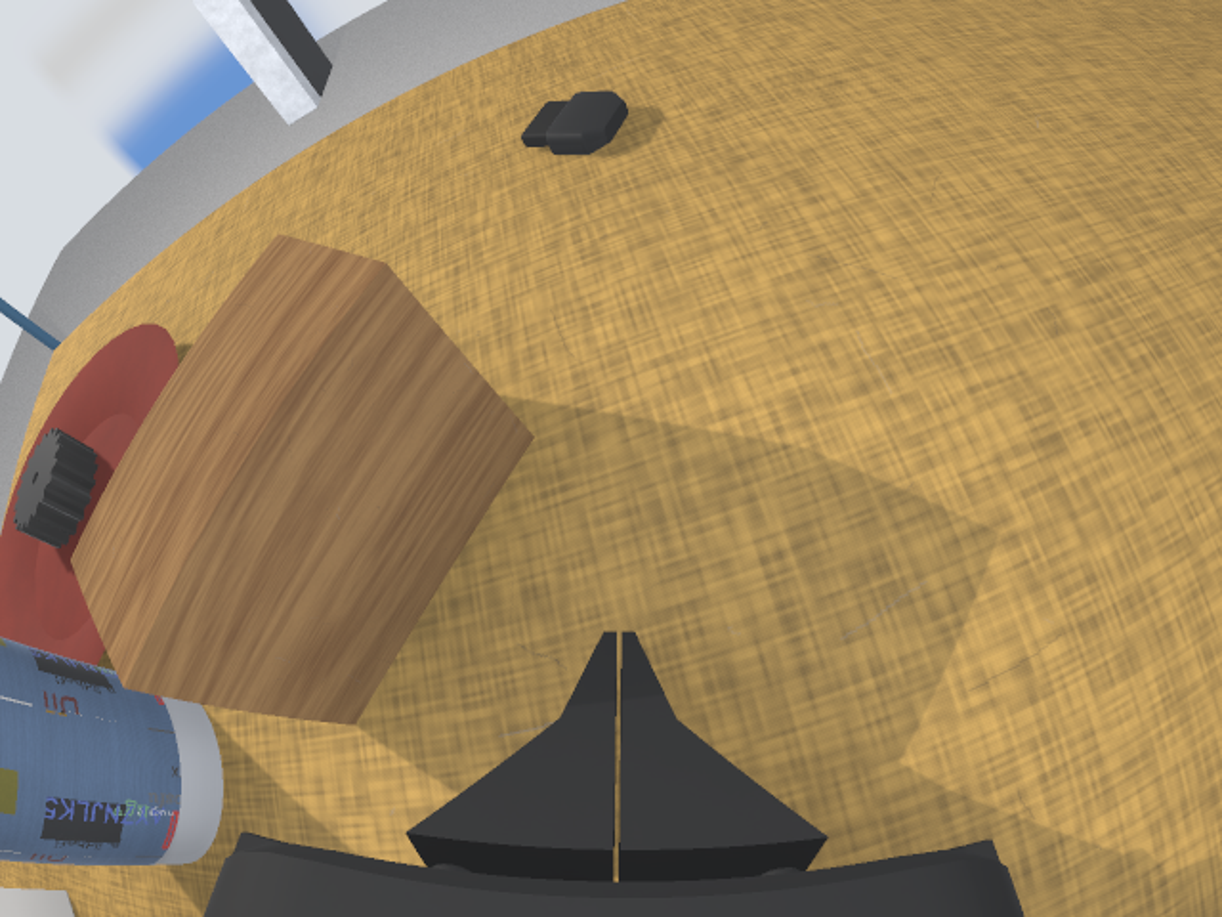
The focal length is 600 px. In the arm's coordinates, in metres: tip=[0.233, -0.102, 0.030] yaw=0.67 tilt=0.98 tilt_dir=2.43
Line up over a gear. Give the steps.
Gear: at (56, 488)
Where the gripper would land if it went straight down: (628, 661)
Error right in the image ≈ -0.240 m
Error up in the image ≈ 0.048 m
Image right, in the arm's axes = (cos(yaw), sin(yaw)) = (cos(0.67), sin(0.67)) = (0.784, 0.621)
Image up, in the arm's axes = (-sin(yaw), cos(yaw)) = (-0.621, 0.784)
Move = error right * image right + error up * image up = -0.240 * (0.784, 0.621) + 0.048 * (-0.621, 0.784) = (-0.218, -0.111) m
Target = tip + move = (0.233, -0.102) + (-0.218, -0.111) = (0.015, -0.213) m
Distance to move = sqrt((-0.218)^2 + (-0.111)^2) = 0.245 m
Lined up before moving (within 0.02 m)? 0.245 >= 0.02, so no
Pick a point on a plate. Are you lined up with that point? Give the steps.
Plate: at (105, 428)
Where the gripper would land if it went straight down: (628, 661)
Error right in the image ≈ -0.249 m
Error up in the image ≈ 0.087 m
Image right, in the arm's axes = (cos(yaw), sin(yaw)) = (cos(0.67), sin(0.67)) = (0.784, 0.621)
Image up, in the arm's axes = (-sin(yaw), cos(yaw)) = (-0.621, 0.784)
Move = error right * image right + error up * image up = -0.249 * (0.784, 0.621) + 0.087 * (-0.621, 0.784) = (-0.249, -0.086) m
Target = tip + move = (0.233, -0.102) + (-0.249, -0.086) = (-0.016, -0.188) m
Distance to move = sqrt((-0.249)^2 + (-0.086)^2) = 0.263 m
Lined up (within 0.02 m)? 0.263 >= 0.02, so no
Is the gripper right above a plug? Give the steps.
Plug: at (577, 123)
Where the gripper would land if it went straight down: (628, 661)
Error right in the image ≈ -0.014 m
Error up in the image ≈ 0.163 m
Image right, in the arm's axes = (cos(yaw), sin(yaw)) = (cos(0.67), sin(0.67)) = (0.784, 0.621)
Image up, in the arm's axes = (-sin(yaw), cos(yaw)) = (-0.621, 0.784)
Move = error right * image right + error up * image up = -0.014 * (0.784, 0.621) + 0.163 * (-0.621, 0.784) = (-0.112, 0.119) m
Target = tip + move = (0.233, -0.102) + (-0.112, 0.119) = (0.121, 0.017) m
Distance to move = sqrt((-0.112)^2 + 0.119^2) = 0.163 m
Lined up (within 0.02 m)? 0.163 >= 0.02, so no
